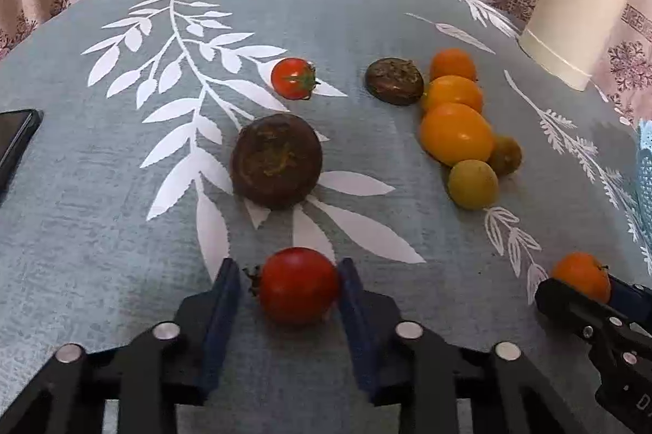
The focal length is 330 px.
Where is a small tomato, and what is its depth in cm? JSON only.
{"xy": [293, 78], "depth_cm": 19.3}
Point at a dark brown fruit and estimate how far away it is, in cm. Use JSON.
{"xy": [278, 160], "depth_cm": 14.2}
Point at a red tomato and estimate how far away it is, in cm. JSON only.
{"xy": [299, 285], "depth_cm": 10.6}
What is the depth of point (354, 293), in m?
0.095
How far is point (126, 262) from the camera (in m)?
0.124
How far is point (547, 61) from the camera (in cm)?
31.8
